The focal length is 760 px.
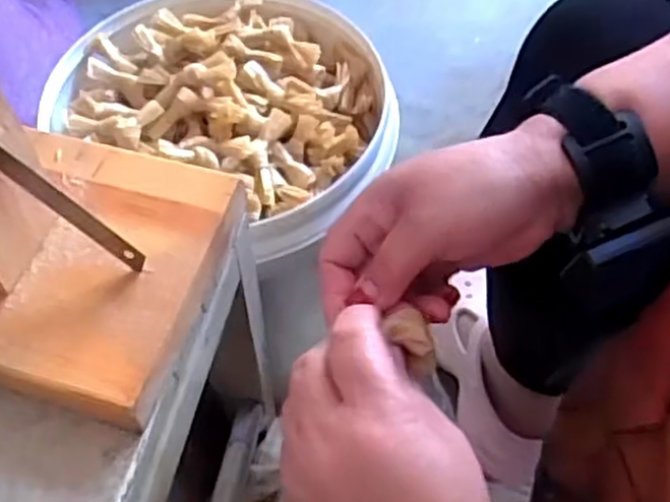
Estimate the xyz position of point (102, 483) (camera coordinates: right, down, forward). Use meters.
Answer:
(-0.106, 0.104, 0.354)

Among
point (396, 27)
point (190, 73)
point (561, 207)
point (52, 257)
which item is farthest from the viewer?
point (396, 27)

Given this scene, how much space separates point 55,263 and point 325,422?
6.85 inches

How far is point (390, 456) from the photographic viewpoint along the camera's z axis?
294mm

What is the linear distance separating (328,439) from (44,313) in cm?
16.4

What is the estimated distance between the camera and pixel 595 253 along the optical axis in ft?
1.16

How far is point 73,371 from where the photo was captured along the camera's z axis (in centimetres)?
35.6

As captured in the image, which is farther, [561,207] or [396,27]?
[396,27]

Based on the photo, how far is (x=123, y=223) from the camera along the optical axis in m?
0.40

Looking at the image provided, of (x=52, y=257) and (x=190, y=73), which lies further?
(x=190, y=73)

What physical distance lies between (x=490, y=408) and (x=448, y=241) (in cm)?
45.4

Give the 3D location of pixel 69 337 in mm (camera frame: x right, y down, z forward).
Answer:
(-128, 41, 368)

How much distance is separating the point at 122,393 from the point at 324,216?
26.7cm

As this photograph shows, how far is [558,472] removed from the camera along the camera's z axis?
39.4 cm

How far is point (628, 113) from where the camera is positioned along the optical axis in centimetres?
34.4

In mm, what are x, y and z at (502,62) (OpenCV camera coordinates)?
(252, -285, 1135)

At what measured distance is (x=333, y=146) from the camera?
2.034ft

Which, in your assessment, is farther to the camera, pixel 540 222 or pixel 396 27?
pixel 396 27

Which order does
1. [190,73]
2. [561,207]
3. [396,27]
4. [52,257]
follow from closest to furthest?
[561,207] < [52,257] < [190,73] < [396,27]

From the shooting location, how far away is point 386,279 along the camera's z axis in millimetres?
359

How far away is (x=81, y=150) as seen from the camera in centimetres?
43.1

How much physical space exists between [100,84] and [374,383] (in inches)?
17.69

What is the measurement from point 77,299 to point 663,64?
304 mm
